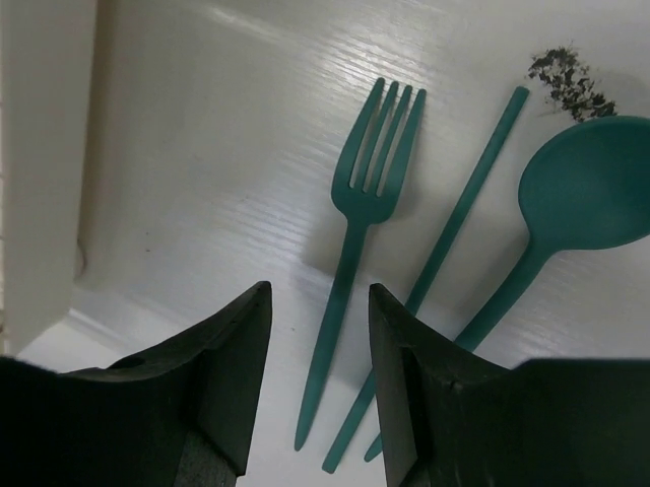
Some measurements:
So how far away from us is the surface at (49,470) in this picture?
0.040 m
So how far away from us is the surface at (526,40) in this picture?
0.118 m
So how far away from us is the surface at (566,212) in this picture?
0.122 m
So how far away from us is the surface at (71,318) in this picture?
0.220 m
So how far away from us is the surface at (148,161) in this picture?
0.170 m
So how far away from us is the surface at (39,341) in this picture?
0.235 m
